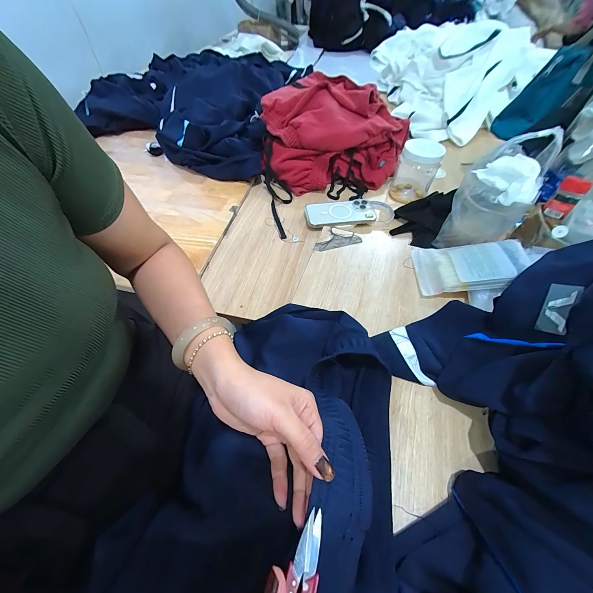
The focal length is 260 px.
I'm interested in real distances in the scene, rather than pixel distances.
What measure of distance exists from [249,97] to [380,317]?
803 mm

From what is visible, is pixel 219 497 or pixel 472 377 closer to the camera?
pixel 219 497

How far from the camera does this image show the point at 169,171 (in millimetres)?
764

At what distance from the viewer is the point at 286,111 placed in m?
0.654

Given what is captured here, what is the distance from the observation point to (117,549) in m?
0.257

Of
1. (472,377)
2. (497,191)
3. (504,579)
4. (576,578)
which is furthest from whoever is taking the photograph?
(497,191)

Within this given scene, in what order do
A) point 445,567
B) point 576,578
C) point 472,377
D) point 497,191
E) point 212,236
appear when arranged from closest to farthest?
point 576,578 < point 445,567 < point 472,377 < point 497,191 < point 212,236

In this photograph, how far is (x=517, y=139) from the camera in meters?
0.403

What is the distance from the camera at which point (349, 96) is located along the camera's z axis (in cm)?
66.0

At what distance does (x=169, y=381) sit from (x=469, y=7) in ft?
8.566

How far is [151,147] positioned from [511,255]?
0.926m

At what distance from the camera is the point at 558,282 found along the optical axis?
29.7cm

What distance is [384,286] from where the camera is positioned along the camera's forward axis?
1.513 ft

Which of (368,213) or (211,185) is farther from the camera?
(211,185)

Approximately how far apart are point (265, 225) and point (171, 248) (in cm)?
31.0

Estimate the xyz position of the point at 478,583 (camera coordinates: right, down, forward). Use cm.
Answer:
(15.3, 24.2, 21.6)

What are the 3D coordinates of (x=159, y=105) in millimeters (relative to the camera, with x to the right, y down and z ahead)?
(-439, -612, 824)

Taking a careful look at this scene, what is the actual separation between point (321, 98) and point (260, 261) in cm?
43.5

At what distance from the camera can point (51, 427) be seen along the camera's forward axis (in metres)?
0.229

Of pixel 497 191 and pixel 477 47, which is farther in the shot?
pixel 477 47

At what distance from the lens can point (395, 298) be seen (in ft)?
1.458

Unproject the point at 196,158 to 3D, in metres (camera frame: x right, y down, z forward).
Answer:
(-0.269, -0.372, 0.693)

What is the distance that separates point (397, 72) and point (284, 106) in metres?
0.741
